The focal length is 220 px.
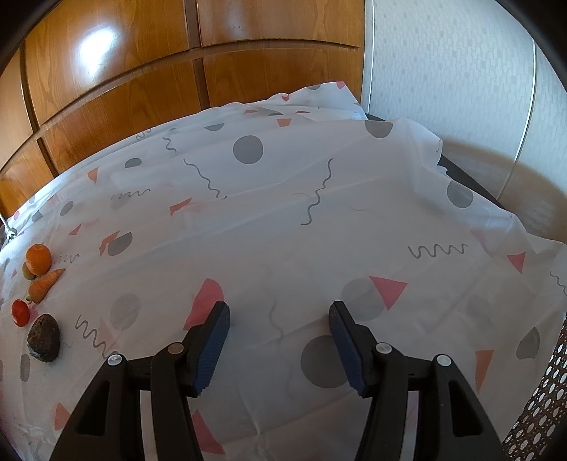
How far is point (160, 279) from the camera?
0.139 meters

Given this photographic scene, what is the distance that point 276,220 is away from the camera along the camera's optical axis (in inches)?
6.66

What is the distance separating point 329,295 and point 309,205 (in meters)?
0.082

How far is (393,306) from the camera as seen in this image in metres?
0.118

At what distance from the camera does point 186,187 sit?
215 millimetres

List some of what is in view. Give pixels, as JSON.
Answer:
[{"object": "red tomato", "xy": [20, 312]}, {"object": "carrot", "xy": [44, 284]}]

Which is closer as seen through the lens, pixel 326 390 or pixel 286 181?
pixel 326 390

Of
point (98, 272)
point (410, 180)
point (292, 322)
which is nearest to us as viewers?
point (292, 322)

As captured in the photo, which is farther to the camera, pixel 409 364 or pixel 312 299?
pixel 312 299

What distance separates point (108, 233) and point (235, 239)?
14.7 cm

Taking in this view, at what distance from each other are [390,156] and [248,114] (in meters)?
0.273

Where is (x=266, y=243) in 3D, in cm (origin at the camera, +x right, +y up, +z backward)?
(-0.9, 0.3, -15.6)

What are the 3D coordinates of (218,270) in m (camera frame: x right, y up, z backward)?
(-0.040, -0.016, -0.142)

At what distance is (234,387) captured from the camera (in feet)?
0.304

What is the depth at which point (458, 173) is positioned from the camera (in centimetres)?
22.9

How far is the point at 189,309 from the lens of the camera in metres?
0.123

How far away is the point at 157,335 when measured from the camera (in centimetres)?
11.1

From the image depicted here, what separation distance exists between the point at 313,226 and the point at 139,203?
0.627 ft
